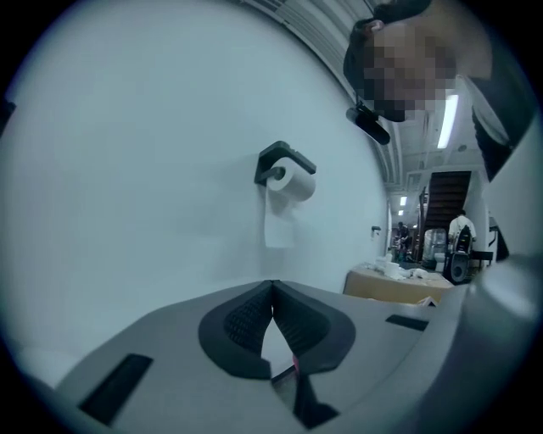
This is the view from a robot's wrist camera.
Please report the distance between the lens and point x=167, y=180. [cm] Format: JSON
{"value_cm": 23.1}
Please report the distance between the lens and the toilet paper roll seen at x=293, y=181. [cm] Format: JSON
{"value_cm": 29.6}
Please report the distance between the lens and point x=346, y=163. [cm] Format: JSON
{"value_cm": 81.7}
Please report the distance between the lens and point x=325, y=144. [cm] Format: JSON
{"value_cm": 63.0}
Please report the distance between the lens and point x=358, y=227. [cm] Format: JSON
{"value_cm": 97.3}
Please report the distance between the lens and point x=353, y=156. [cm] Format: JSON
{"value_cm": 94.5}
